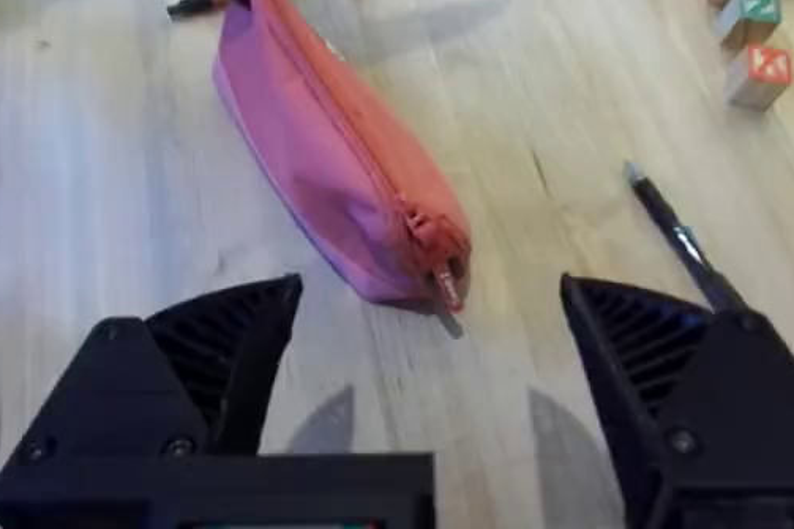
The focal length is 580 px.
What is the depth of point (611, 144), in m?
0.40
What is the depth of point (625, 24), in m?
0.44
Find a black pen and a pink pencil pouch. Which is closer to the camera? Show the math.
Black pen: at (712, 283), depth ≈ 35.3 cm
Pink pencil pouch: at (351, 171), depth ≈ 28.4 cm
Depths: 28.4 < 35.3
Answer: pink pencil pouch
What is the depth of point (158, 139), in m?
0.38
